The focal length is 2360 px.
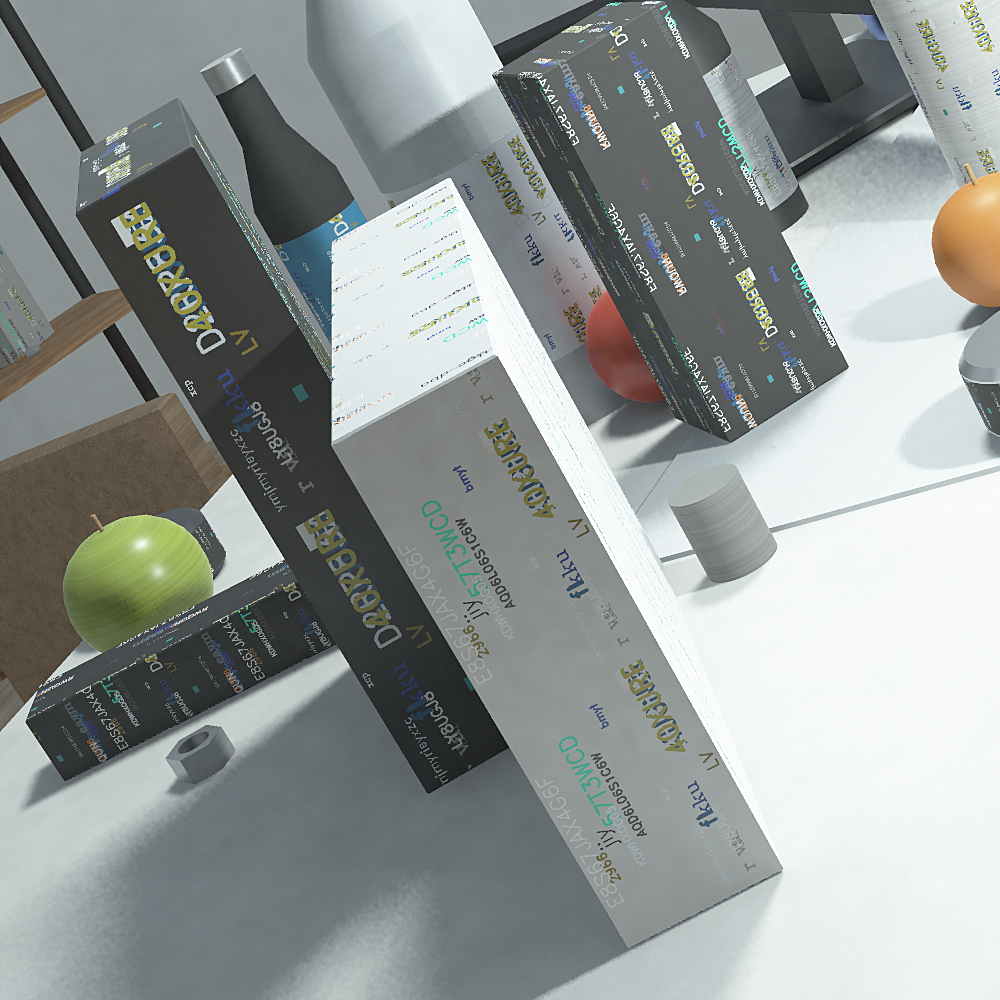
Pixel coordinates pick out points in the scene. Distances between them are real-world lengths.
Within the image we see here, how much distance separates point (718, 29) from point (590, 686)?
724 millimetres

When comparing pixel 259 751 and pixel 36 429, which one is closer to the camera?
pixel 259 751

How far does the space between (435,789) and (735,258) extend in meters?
0.305

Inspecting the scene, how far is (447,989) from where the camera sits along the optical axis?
791mm

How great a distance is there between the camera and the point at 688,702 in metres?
0.729

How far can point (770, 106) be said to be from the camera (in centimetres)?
161.9

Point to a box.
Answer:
(274,421)

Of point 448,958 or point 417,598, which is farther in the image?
point 417,598

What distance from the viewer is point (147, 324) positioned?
2.854 ft

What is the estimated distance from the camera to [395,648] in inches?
36.14

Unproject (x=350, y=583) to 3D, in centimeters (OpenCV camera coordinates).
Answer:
(-5.8, 3.2, 90.8)

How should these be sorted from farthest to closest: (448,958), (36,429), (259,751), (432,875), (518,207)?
(36,429)
(518,207)
(259,751)
(432,875)
(448,958)

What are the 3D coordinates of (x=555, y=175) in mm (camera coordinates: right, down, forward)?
(26, -154, 1116)

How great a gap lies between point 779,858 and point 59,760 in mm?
509

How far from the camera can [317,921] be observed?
0.886 m

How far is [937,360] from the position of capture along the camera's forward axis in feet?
3.504

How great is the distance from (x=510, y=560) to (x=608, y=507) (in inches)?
5.42

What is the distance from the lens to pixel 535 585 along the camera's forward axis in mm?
714
